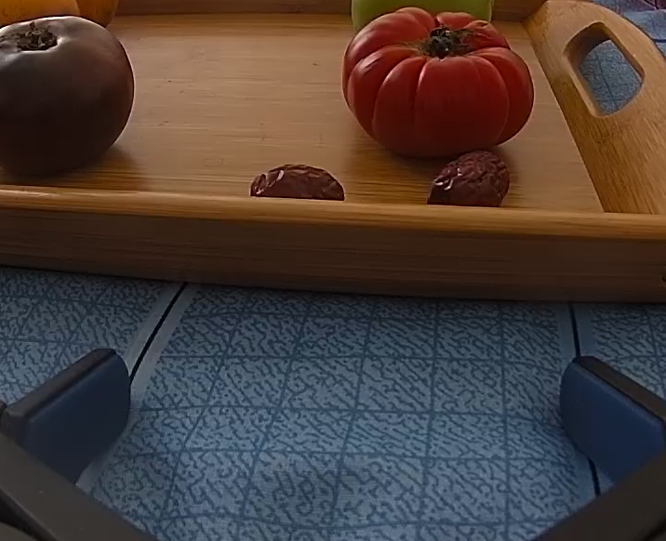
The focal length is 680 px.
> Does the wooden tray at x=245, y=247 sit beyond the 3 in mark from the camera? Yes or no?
Yes
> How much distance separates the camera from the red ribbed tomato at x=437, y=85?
Its depth is about 8.3 in.
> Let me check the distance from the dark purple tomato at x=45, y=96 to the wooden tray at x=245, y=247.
My estimate is 3.6 in.
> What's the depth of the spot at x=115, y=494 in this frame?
It's 5.2 in away.
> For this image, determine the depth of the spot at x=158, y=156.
About 9.6 in from the camera.
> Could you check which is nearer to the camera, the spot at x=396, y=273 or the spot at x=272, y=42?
That would be the spot at x=396, y=273.
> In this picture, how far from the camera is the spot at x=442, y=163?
The camera is 9.2 in from the spot at x=442, y=163.
